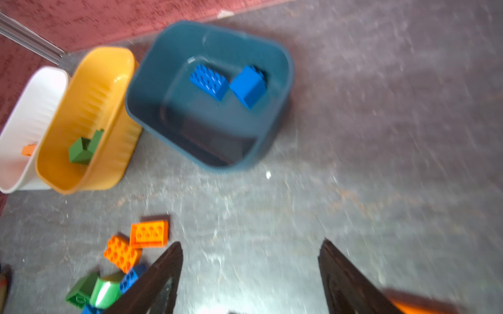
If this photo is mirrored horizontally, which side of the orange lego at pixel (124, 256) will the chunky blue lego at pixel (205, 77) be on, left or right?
Left
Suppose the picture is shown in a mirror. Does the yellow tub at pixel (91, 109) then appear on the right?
Yes
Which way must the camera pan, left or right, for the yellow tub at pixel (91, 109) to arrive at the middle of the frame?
Left
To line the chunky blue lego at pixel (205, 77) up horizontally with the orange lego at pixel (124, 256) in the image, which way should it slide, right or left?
Left
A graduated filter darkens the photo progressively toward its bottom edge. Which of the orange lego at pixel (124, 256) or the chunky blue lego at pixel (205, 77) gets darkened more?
The orange lego
